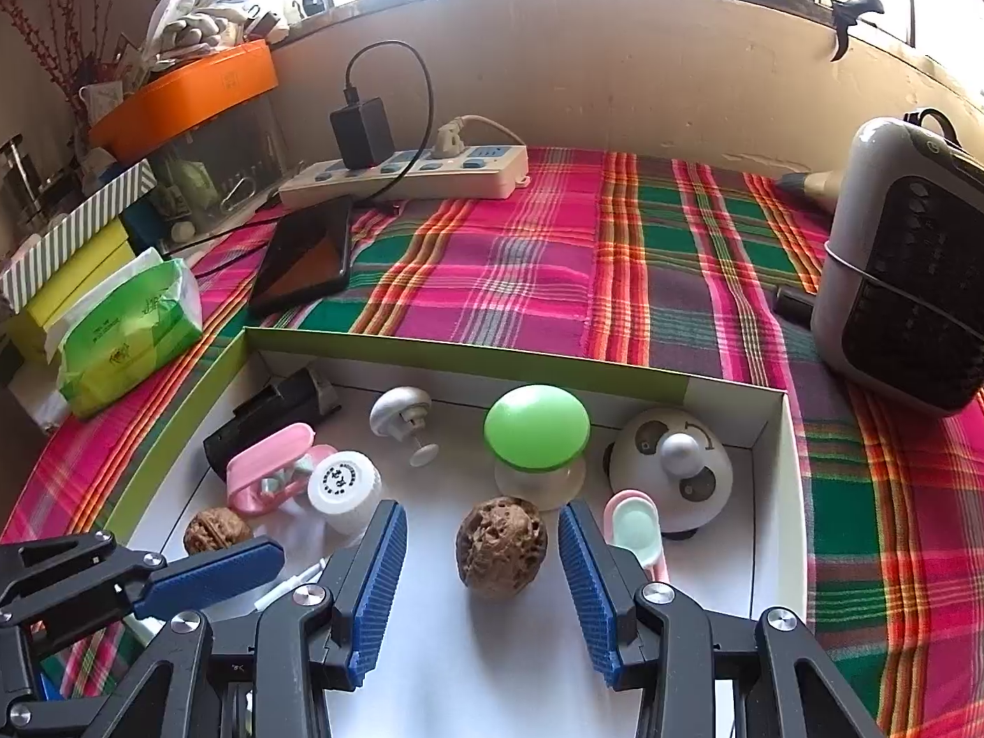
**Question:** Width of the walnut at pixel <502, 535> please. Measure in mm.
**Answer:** 27 millimeters

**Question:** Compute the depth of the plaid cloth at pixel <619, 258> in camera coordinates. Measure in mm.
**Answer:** 243 millimeters

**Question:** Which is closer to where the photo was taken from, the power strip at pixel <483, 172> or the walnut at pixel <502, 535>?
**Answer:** The walnut

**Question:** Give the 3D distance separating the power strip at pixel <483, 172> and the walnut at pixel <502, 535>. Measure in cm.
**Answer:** 29.2 centimeters

